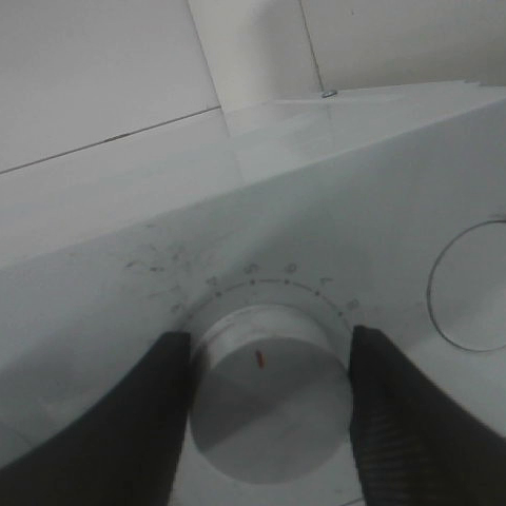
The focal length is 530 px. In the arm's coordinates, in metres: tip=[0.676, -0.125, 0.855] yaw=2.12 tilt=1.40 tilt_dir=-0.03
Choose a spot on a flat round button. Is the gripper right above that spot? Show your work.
Flat round button: at (488, 287)
Where the gripper would land: (268, 369)
Error right in the image ≈ -0.002 m
Error up in the image ≈ -0.009 m (measured in the arm's xy plane; from this camera angle, the point appears above the landing spot)
Image right, in the arm's axes = (cos(yaw), sin(yaw)) = (cos(2.12), sin(2.12)) = (-0.522, 0.853)
Image up, in the arm's axes = (-sin(yaw), cos(yaw)) = (-0.853, -0.522)
Move = error right * image right + error up * image up = -0.002 * (-0.522, 0.853) + (-0.009) * (-0.853, -0.522) = (0.009, 0.003) m
Goal = tip + move = (0.676, -0.125) + (0.009, 0.003) = (0.685, -0.122) m
Distance to move = sqrt(0.009^2 + 0.003^2) = 0.009 m
Lined up (within 0.02 m)? 0.009 < 0.02, so yes
